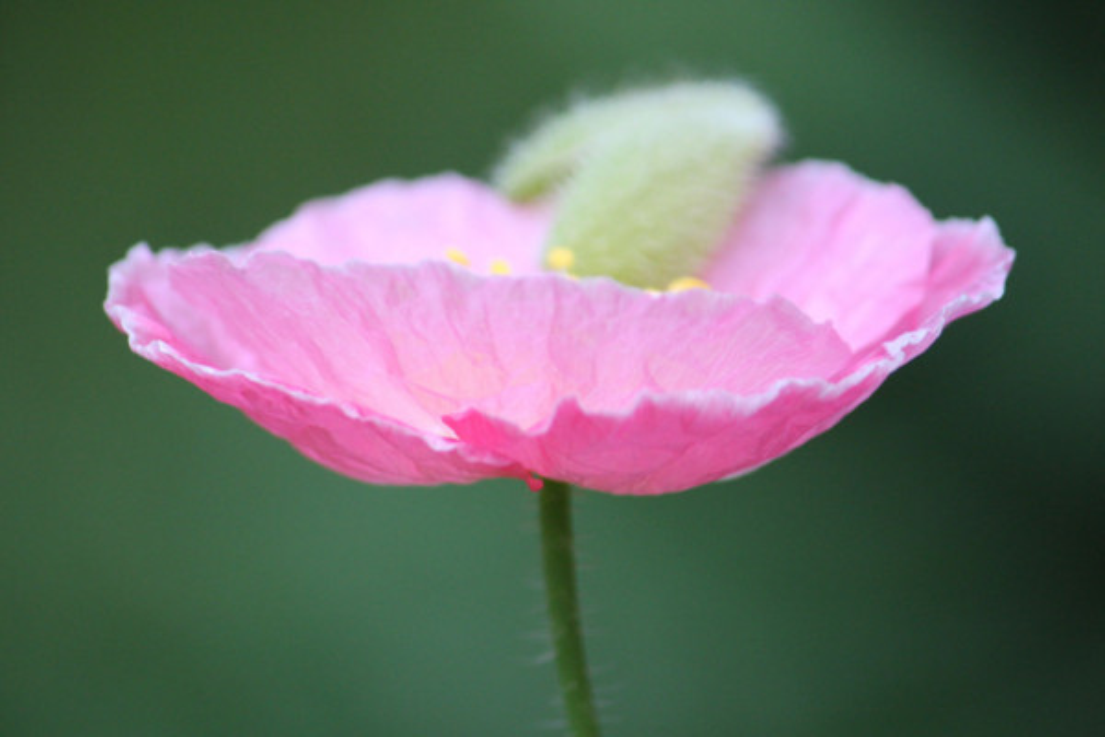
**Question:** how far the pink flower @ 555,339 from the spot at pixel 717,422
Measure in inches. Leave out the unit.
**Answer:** 0.5

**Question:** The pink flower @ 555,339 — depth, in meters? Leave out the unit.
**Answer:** 0.148

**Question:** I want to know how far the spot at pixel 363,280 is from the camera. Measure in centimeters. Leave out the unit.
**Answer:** 14.8

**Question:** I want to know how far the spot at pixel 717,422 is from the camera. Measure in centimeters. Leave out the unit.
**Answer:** 14.5

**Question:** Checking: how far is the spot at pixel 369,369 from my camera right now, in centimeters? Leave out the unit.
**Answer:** 15.4

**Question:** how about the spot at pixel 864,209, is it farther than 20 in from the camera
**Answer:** no

